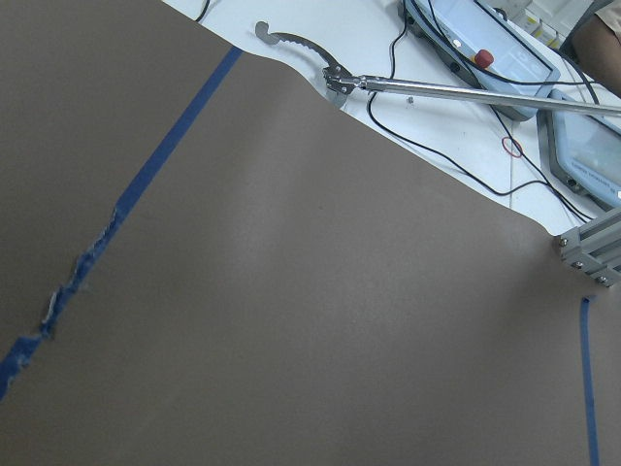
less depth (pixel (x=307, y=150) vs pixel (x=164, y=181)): pixel (x=164, y=181)
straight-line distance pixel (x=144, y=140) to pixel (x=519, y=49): 74.9 centimetres
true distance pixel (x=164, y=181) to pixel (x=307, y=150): 12.3 centimetres
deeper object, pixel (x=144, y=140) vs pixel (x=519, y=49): pixel (x=519, y=49)
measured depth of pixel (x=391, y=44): 71.1 centimetres
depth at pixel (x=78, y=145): 29.0 centimetres
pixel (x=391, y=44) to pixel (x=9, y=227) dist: 62.3 centimetres
